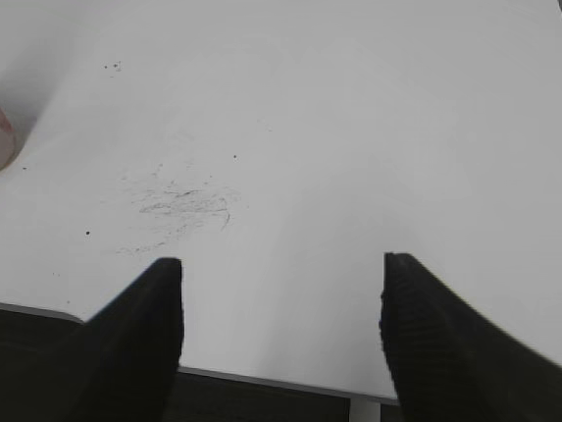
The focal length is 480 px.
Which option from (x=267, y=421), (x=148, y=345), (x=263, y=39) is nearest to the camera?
(x=148, y=345)

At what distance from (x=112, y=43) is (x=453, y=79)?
36.5cm

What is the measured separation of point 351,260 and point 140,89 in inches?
10.70

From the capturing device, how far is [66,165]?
42.8cm

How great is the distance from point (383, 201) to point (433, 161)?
6.8cm

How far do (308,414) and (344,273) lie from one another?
0.819 meters

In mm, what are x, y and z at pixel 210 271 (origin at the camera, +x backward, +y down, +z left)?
(-380, 47, 55)

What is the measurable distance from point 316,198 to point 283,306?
4.02 inches

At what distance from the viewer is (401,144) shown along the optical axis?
17.84 inches

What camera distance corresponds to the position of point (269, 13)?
55.2 cm

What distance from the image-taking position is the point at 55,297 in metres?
0.364

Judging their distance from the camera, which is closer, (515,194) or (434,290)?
(434,290)

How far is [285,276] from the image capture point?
37.9cm

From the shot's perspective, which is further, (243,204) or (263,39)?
(263,39)

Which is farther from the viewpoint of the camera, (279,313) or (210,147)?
(210,147)

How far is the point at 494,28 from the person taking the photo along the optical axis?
547 millimetres

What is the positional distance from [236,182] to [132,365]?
1.132ft

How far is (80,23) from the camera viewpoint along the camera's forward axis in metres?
0.531

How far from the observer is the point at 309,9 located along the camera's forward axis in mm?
558

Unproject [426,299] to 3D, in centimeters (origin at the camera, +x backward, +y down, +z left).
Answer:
(-9.4, 1.7, -2.8)

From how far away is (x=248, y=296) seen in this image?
36.9 cm

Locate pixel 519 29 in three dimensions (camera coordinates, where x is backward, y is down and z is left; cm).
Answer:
(-54.7, -20.9, -27.5)

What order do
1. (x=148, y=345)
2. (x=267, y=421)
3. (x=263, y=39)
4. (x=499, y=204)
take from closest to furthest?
(x=148, y=345) → (x=499, y=204) → (x=263, y=39) → (x=267, y=421)
